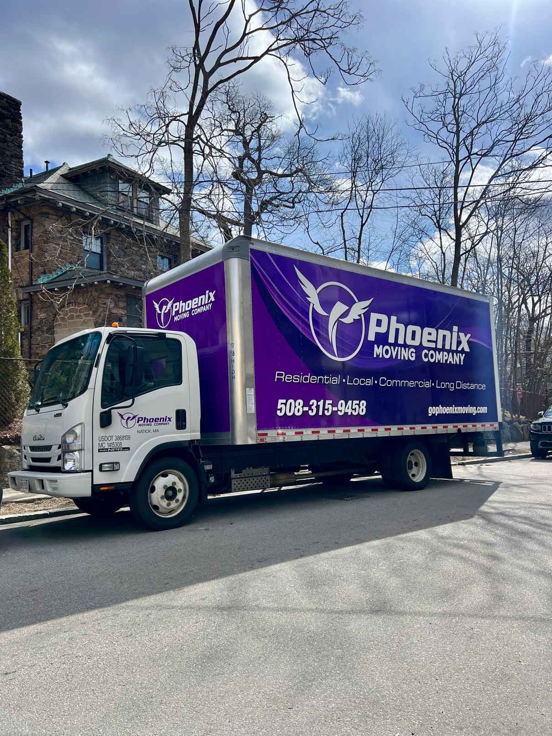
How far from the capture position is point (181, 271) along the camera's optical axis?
930cm

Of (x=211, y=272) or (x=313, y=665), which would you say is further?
(x=211, y=272)

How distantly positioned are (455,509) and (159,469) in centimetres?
446

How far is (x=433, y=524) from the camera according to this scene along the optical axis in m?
7.62

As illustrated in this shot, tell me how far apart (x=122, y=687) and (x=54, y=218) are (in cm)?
2211

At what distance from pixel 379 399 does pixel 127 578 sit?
19.0ft

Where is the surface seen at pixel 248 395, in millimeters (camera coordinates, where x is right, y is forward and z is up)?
(-381, 8047, -384)

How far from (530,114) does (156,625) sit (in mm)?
22526

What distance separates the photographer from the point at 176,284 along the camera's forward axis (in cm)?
944

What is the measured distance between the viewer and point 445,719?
9.54ft

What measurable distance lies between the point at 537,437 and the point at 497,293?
45.2 ft

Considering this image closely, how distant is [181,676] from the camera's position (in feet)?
11.1

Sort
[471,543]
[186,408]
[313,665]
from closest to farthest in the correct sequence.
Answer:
[313,665] → [471,543] → [186,408]

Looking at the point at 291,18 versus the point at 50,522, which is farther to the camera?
the point at 291,18

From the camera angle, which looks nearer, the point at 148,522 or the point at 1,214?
the point at 148,522

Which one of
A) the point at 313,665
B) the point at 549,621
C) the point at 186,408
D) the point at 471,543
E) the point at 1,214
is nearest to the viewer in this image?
the point at 313,665

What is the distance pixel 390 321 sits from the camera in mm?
10406

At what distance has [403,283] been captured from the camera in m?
10.8

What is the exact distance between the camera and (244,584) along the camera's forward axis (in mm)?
5141

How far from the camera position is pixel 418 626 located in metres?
4.12

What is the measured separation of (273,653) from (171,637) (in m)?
0.76

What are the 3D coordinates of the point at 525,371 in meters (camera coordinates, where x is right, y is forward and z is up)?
(15.09, 35.28, -0.22)

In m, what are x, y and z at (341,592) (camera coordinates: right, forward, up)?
(0.55, 4.88, -1.87)
